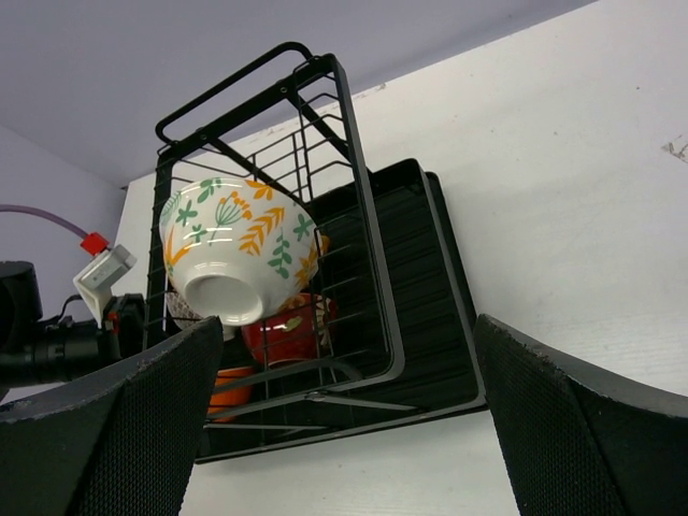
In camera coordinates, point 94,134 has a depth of 84 centimeters.
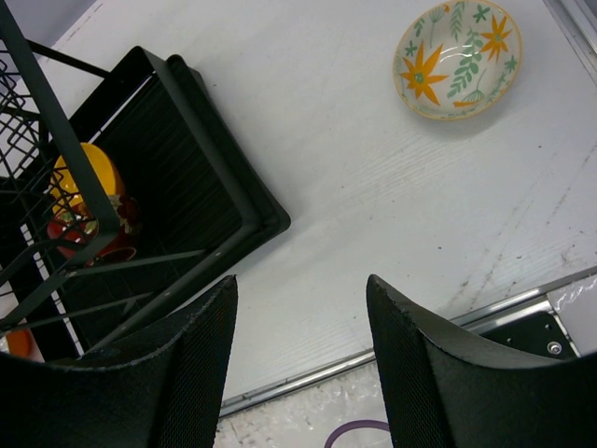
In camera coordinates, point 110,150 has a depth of 58 centimeters.
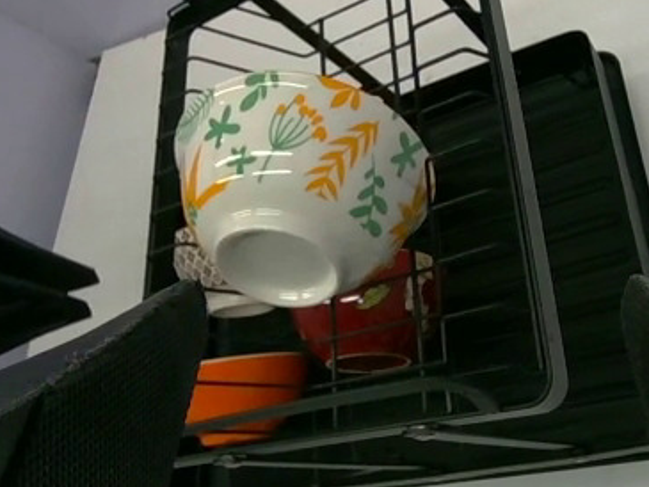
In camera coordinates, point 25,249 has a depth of 49 centimeters.
